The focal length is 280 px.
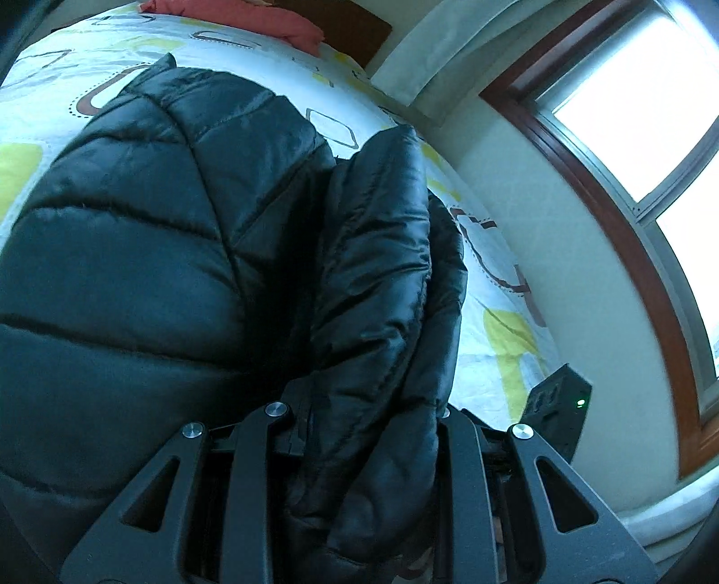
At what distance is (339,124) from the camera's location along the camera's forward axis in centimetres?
47.8

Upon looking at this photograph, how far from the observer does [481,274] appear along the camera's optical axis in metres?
0.460

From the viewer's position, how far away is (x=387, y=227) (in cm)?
10.0

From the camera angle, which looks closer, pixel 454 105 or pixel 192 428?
pixel 192 428

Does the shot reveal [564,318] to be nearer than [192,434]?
No

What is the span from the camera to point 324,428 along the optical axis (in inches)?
2.87

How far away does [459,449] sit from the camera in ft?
0.209

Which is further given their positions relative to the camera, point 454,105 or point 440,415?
point 454,105

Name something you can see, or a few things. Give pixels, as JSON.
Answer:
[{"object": "red pillow", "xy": [252, 17]}, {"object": "black quilted puffer jacket", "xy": [148, 251]}, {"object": "window", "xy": [629, 103]}]

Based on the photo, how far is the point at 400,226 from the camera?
0.329 ft

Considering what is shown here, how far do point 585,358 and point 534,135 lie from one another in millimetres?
613

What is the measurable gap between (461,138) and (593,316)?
2.245ft

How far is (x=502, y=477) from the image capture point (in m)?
0.060

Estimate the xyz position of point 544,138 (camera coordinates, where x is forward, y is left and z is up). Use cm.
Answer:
(56.5, -52.0, 43.0)

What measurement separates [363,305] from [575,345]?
0.654m

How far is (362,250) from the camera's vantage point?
0.099 metres

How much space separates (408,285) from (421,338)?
0.019m

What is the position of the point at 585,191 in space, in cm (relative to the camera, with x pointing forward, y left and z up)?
(48.4, -56.0, 24.6)
